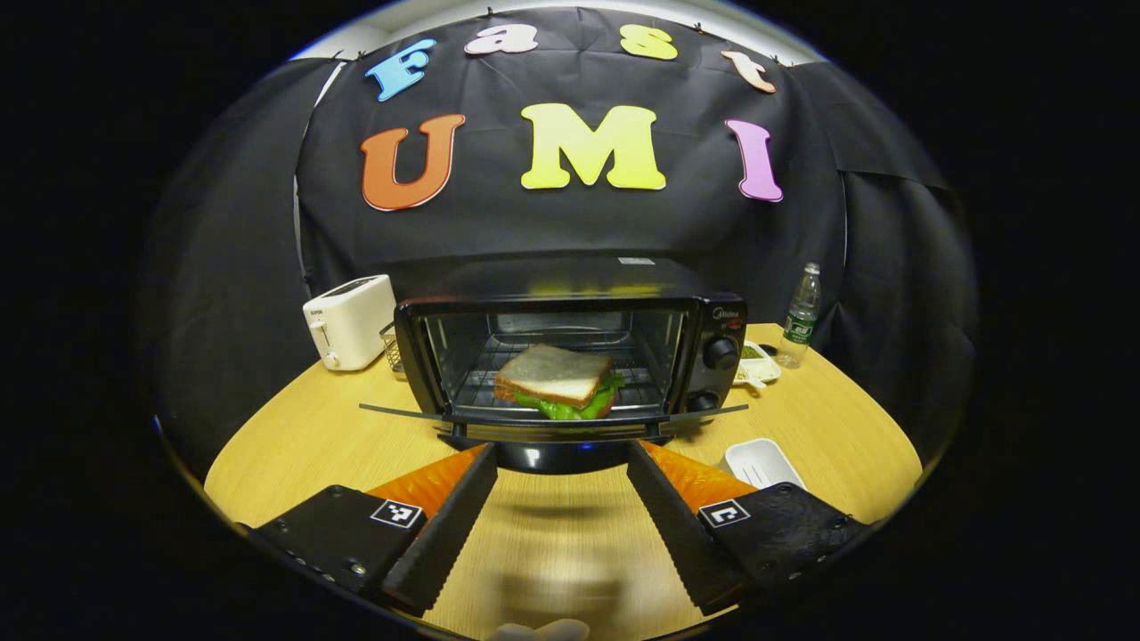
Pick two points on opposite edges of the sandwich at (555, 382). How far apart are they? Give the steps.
Real size ≈ 12.7 cm
Edge pixels: (497, 373), (616, 393)
Size in the image = sqrt((616 - 497)^2 + (393 - 373)^2) = 121 px
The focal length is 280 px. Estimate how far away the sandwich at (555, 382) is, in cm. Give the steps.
Distance = focal length * real size / size in the image = 280 * 12.7 / 121 = 29.4 cm
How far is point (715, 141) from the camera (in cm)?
48.9
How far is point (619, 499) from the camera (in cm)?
22.5
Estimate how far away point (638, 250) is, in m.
0.602
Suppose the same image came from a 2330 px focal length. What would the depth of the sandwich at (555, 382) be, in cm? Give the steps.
Distance = focal length * real size / size in the image = 2330 * 12.7 / 121 = 244.6 cm
